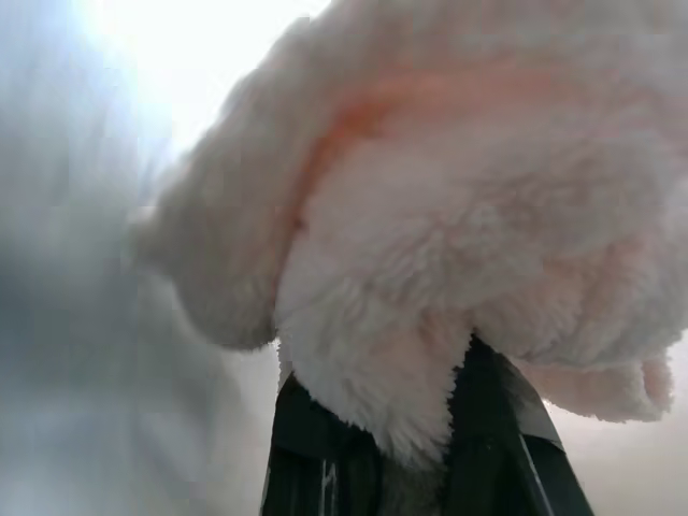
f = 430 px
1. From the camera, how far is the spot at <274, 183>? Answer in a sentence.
The z-distance from the camera to the spot at <274, 183> is 6.0 cm.
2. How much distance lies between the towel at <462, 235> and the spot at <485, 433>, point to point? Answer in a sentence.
The distance separating the towel at <462, 235> and the spot at <485, 433> is roughly 2.7 cm.
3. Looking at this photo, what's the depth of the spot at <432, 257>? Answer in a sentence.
The range from the camera to the spot at <432, 257> is 5.4 cm.
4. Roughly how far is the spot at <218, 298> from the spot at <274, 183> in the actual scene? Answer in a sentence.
In the real scene, the spot at <218, 298> and the spot at <274, 183> are separated by 2.0 cm, point to point.
